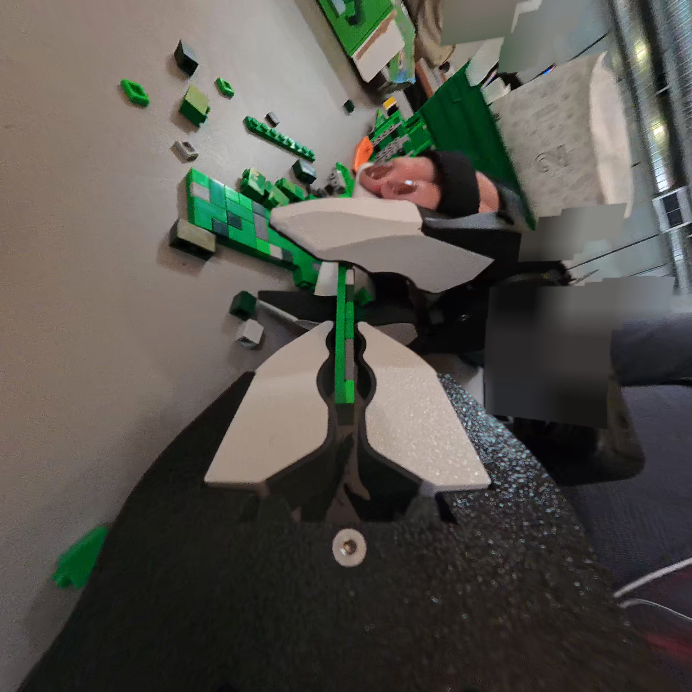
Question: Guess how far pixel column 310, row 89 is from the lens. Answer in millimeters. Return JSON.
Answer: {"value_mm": 283}

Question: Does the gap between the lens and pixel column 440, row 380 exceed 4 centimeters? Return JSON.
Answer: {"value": true}

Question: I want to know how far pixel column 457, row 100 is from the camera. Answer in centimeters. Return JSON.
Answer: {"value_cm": 42.6}

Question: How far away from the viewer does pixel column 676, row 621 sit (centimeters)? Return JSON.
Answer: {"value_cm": 16.7}

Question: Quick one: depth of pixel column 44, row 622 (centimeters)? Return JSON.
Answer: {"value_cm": 6.8}

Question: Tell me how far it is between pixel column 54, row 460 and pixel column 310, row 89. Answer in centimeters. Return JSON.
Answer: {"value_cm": 35.0}

